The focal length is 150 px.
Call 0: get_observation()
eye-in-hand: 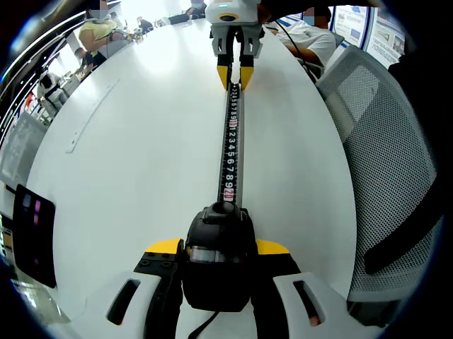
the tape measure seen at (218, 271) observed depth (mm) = 73
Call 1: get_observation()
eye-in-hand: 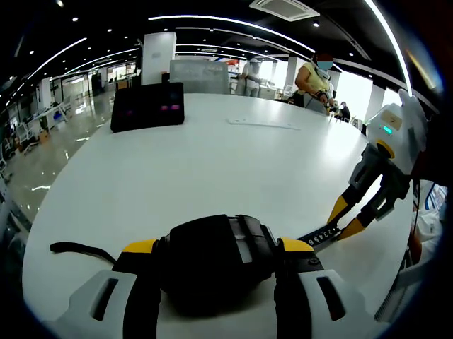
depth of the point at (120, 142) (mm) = 308
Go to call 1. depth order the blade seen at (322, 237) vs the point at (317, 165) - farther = point at (317, 165)
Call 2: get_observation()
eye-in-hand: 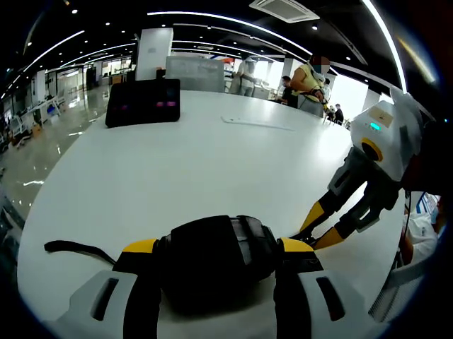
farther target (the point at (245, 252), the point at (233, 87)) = point at (233, 87)
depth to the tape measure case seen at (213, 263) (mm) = 67
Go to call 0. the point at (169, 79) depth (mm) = 296
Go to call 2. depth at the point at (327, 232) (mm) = 135
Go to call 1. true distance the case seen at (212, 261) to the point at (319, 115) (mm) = 1422
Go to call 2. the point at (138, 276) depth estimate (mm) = 56
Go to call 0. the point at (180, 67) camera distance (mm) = 321
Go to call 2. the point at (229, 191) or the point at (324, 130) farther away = point at (324, 130)
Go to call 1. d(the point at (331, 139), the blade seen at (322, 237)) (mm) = 564
